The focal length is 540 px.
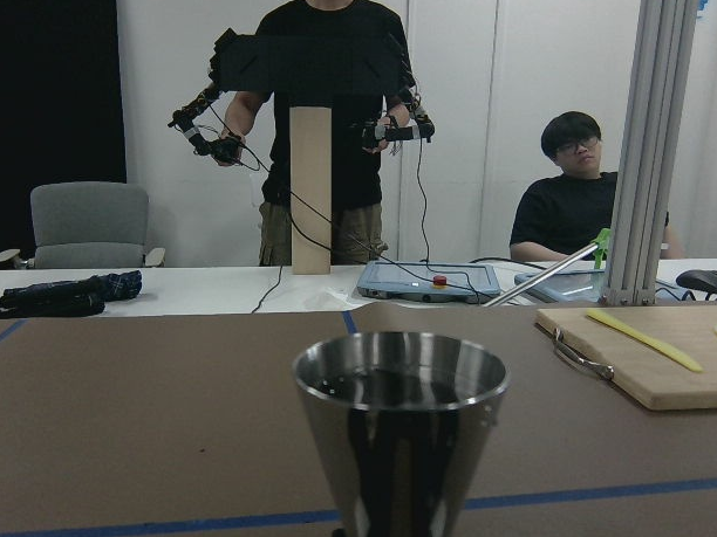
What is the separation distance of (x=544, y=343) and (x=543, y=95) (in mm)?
2352

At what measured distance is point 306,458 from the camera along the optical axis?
1.303 feet

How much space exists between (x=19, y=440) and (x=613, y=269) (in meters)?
0.705

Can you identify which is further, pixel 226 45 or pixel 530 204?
pixel 530 204

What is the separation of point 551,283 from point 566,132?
1058 millimetres

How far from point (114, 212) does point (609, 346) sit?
2.089m

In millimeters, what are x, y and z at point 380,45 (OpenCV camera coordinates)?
(49, -504, 1228)

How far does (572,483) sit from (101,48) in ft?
8.097

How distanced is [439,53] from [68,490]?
253.7cm

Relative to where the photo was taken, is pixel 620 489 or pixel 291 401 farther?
pixel 291 401

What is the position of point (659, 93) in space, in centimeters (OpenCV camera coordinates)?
(37.8, -22.1, 68.8)

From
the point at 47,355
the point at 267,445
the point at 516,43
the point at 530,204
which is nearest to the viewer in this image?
the point at 267,445

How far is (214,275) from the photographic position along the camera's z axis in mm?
1306

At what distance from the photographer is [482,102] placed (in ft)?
8.639

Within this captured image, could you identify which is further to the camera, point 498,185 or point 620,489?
point 498,185

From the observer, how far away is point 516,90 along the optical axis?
8.680ft

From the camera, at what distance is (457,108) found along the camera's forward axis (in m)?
2.621

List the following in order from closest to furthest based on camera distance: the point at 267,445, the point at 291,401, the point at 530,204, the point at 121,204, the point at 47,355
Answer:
1. the point at 267,445
2. the point at 291,401
3. the point at 47,355
4. the point at 530,204
5. the point at 121,204

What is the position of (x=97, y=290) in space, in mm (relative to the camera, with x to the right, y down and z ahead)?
(-490, 42, 1018)

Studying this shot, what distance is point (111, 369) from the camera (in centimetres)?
53.8

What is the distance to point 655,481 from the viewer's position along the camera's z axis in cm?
37.7

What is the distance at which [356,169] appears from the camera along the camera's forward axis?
1650 millimetres

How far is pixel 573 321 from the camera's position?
65.0 cm
